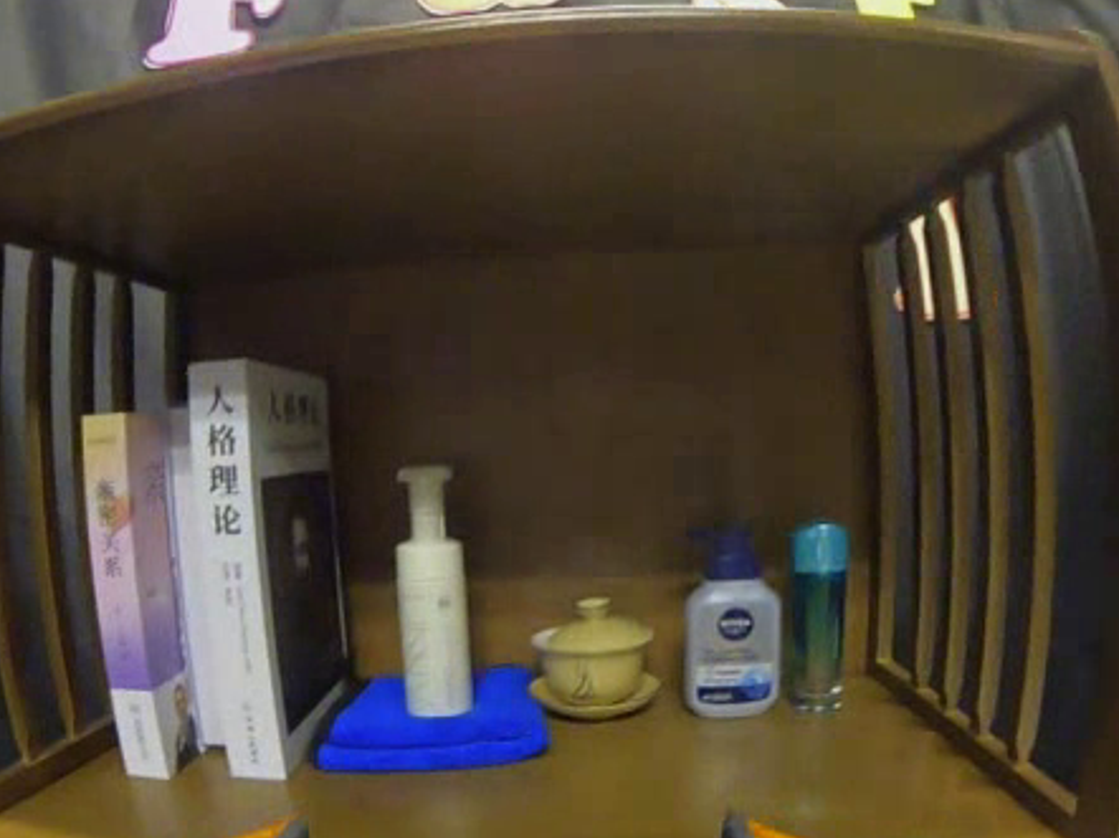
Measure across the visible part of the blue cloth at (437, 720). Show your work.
True span ≈ 12.6 cm
Opposite edges: (327, 730), (542, 712)
Span in the image = √((542 − 327)² + (730 − 712)²) = 216 px
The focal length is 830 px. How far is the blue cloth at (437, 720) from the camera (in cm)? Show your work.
Distance from the camera = focal length × true span / span in the image = 830 × 12.6 / 216 = 48.4 cm
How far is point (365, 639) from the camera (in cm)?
61.8
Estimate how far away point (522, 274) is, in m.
0.606
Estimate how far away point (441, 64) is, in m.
0.274
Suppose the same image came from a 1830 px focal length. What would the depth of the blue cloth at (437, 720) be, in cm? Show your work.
Distance from the camera = focal length × true span / span in the image = 1830 × 12.6 / 216 = 106.8 cm
